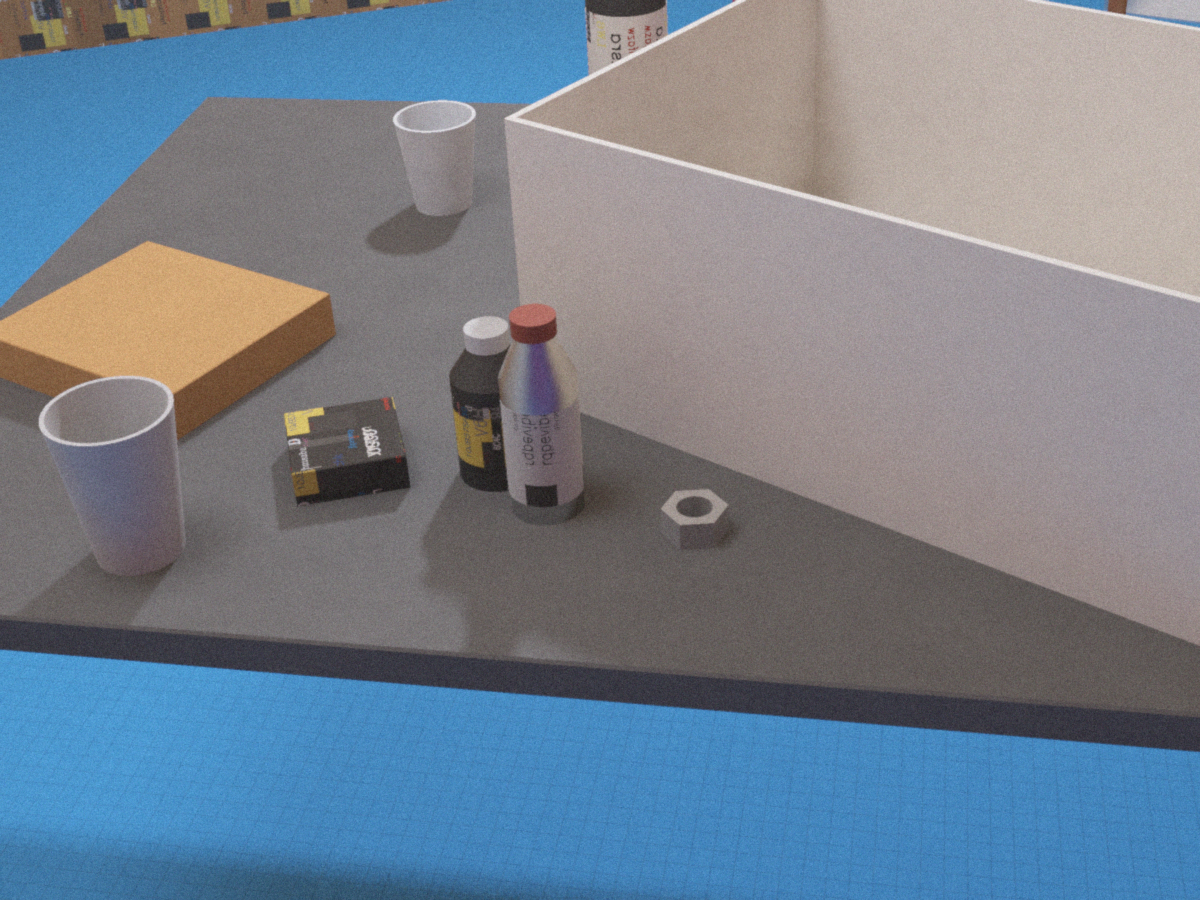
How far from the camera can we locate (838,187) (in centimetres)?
148.8

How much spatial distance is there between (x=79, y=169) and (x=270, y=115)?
1.939m

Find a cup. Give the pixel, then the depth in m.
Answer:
(438, 154), 1.493 m

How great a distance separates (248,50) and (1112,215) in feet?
10.331

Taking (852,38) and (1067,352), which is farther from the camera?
(852,38)

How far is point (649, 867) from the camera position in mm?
1830

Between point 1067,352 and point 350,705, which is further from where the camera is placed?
point 350,705

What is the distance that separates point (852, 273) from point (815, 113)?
486 mm

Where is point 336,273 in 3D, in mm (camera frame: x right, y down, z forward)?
(-229, -153, 1448)

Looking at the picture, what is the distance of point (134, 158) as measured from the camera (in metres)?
3.568

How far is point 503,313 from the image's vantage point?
1372mm

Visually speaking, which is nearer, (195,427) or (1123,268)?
(195,427)

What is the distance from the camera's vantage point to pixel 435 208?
5.020ft

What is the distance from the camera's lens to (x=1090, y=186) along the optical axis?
1.333m

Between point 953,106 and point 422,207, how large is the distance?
48.6 cm

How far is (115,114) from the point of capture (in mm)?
3787

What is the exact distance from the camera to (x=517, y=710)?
2.053m

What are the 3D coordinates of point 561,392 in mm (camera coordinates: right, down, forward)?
(-25, -37, 1069)
